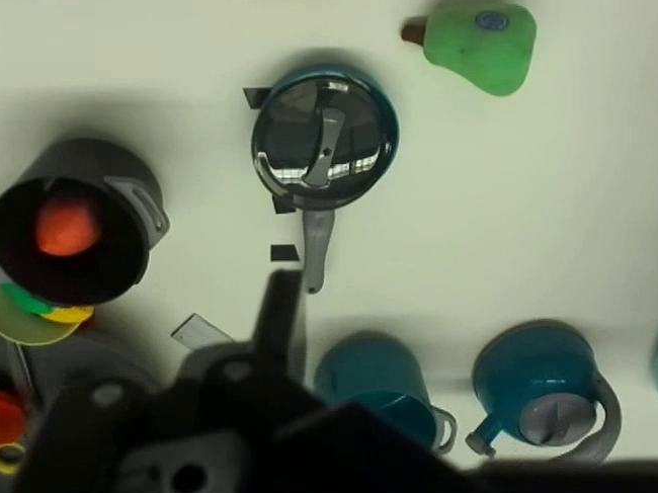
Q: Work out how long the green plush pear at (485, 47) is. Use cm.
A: 7.8 cm end to end.
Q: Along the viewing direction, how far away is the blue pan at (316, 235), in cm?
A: 63.3 cm or so.
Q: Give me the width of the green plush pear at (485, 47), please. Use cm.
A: 5.4 cm
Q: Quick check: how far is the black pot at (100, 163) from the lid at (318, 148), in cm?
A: It comes to 16.4 cm.
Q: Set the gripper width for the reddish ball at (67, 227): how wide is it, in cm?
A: The reddish ball at (67, 227): about 4.8 cm.
